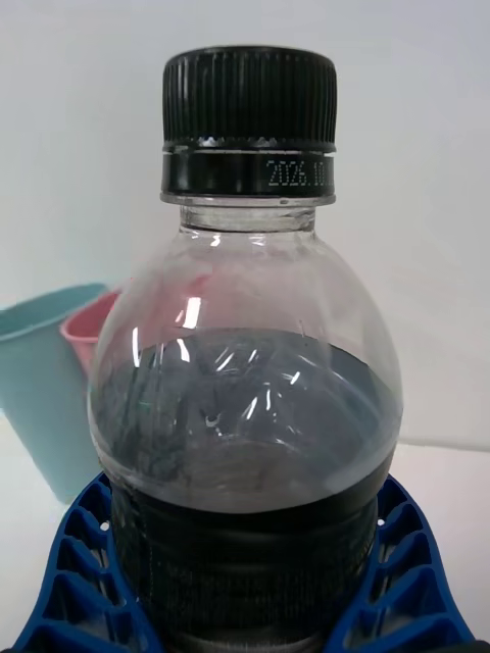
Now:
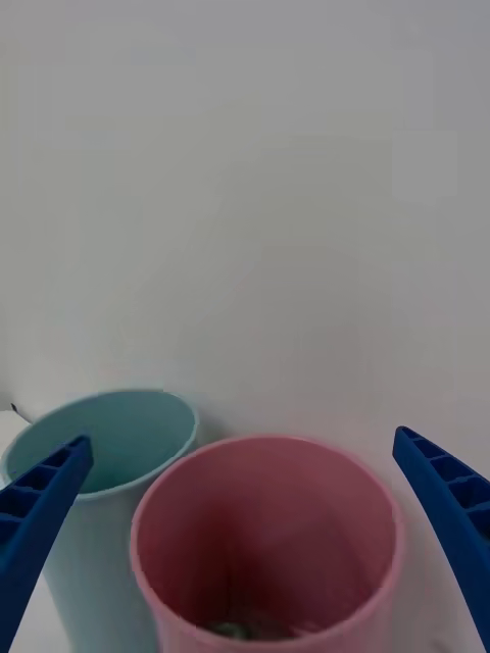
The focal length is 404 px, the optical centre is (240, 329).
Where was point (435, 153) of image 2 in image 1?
[204, 34]
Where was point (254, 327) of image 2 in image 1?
[135, 208]
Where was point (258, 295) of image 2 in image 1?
[131, 181]
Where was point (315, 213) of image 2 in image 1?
[149, 102]
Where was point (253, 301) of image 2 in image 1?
[129, 187]
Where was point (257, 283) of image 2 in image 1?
[127, 171]
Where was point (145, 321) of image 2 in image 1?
[56, 242]
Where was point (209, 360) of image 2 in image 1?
[112, 252]
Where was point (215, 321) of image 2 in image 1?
[108, 216]
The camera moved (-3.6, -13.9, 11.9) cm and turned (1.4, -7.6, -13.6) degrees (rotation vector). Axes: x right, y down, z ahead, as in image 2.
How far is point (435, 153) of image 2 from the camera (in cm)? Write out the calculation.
Match in image 1: (204, 34)
Lens distortion: too large to triangulate
Depth by eye ~ 22.0 cm
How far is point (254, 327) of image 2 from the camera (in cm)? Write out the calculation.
Match in image 1: (135, 208)
Lens distortion: small
Without the rotation = (135, 208) rotated by (-1.4, 7.6, 13.6) degrees = (220, 207)
Parallax in y = 207 - 327 = -120 px
Pixels from centre = 207 - 329 = -122 px
Depth = (focal length * move down - pixels from centre * move ahead) / parallax = (404 * (-13.9) - (-122) * 11.9) / (-120) = (-5615.6 - (-1451.8)) / (-120) = -4163.8 / (-120) = 34.7 cm
